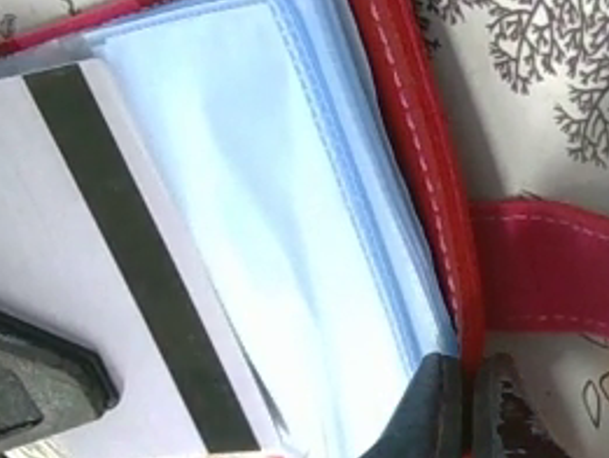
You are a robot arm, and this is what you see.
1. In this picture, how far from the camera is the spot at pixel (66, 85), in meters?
0.18 meters.
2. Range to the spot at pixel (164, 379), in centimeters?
Maybe 21 centimeters.
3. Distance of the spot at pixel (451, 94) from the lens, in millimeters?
I'd estimate 137 millimeters.
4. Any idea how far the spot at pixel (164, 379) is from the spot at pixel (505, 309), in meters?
About 0.09 meters.
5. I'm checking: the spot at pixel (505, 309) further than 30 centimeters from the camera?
nope
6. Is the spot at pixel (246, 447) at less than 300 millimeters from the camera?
yep
